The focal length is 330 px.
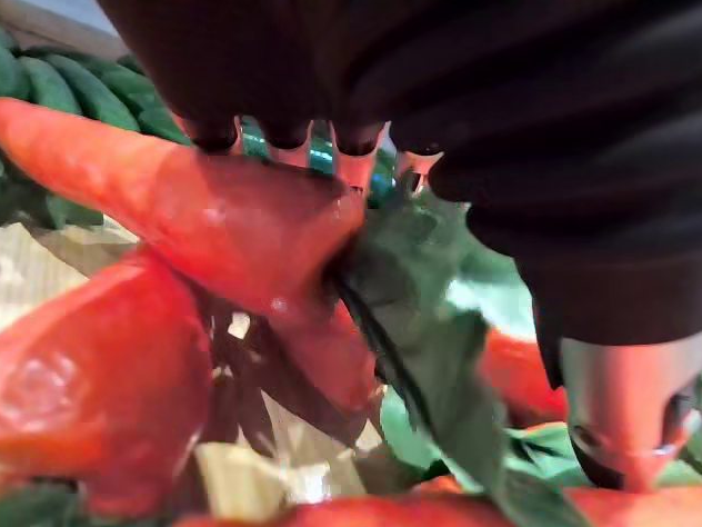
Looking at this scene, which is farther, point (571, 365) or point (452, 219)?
point (452, 219)

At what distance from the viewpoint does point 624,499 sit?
0.205 ft

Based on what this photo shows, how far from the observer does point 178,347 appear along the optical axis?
0.260 ft

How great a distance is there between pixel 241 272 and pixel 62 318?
0.03 meters

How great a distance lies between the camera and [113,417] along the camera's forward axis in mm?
63

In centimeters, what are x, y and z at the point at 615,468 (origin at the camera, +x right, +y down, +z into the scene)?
(5.4, 4.2, 6.6)

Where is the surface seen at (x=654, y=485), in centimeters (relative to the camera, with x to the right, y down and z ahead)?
(6.2, 4.5, 6.5)

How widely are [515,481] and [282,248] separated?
0.211ft

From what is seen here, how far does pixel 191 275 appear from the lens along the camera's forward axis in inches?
3.36

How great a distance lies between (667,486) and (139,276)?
4.84 inches

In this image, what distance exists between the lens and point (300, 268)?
0.254 feet

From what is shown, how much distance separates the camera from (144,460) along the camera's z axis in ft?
0.20

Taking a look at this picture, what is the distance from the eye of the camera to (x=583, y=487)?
0.07 meters

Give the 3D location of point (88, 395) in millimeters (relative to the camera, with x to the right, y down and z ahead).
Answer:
(-47, 24, 61)

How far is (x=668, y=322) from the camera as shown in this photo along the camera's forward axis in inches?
2.33

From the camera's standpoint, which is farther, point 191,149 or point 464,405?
point 191,149

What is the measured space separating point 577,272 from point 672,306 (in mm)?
17

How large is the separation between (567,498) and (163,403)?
0.261 feet

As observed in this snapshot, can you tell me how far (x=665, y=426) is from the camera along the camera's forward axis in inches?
2.31

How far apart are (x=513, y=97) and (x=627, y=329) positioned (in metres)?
0.05
